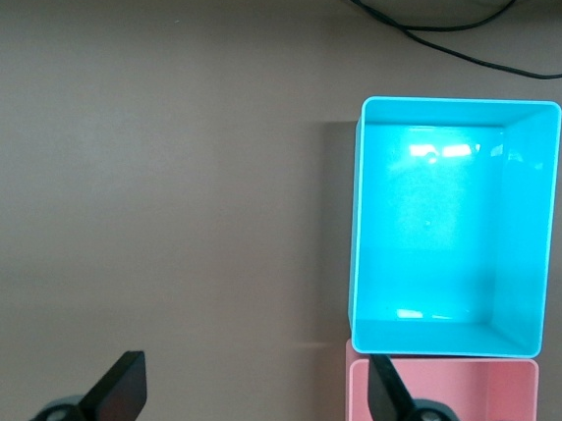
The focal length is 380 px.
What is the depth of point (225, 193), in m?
0.572
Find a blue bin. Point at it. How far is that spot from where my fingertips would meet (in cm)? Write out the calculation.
Where the fingertips would meet: at (260, 362), depth ≈ 16.4 cm
Blue bin: at (456, 173), depth ≈ 56.6 cm
Ahead = object depth - fingertip depth = 56.6 - 16.4 = 40.2 cm
Right of the fingertips ≈ 26.6 cm
Down from the fingertips ≈ -13.6 cm
Total distance = sqrt(ahead^2 + right^2 + down^2) = sqrt(40.2^2 + 26.6^2 + (-13.6)^2) = 50.1 cm
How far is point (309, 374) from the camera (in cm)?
59.1
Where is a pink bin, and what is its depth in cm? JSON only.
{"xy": [489, 392], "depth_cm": 58.2}
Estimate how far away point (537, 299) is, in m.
0.479
